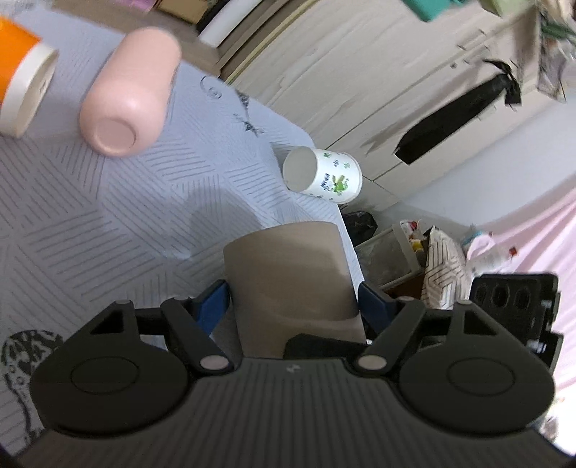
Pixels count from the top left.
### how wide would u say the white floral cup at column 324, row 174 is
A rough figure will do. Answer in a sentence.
I'd put it at 6 centimetres.

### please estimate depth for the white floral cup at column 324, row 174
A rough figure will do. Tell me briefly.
Close to 29 centimetres.

